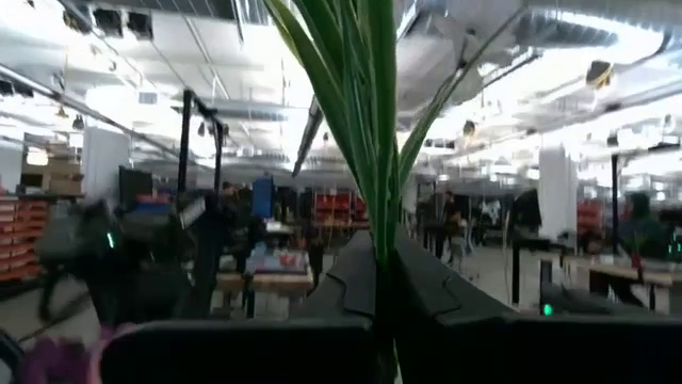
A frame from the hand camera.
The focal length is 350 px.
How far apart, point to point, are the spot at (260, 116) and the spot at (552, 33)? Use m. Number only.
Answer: 3.8
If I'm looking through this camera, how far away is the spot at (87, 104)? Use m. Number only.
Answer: 4.6
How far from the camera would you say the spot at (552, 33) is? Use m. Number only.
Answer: 2.8
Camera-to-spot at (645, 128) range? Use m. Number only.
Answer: 4.2
